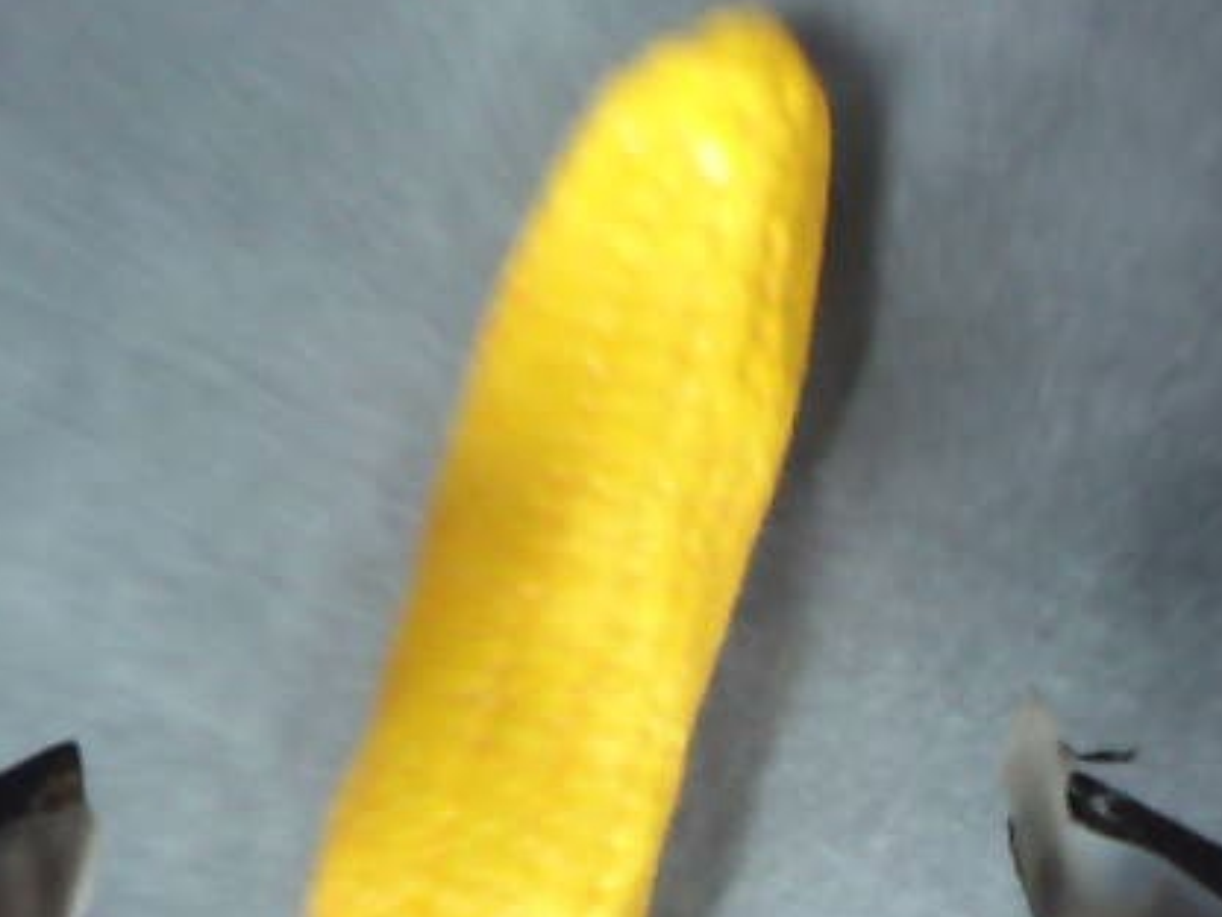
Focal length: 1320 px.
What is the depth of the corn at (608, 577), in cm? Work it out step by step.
Actual size ≈ 3.7 cm
Edge pixels: (430, 526), (729, 612)
Apparent size = sqrt((729 - 430)^2 + (612 - 526)^2) = 311 px
Distance from the camera = focal length * actual size / apparent size = 1320 * 3.7 / 311 = 15.7 cm
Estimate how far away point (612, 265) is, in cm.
15.0
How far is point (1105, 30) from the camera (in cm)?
16.4
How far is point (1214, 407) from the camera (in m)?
0.163
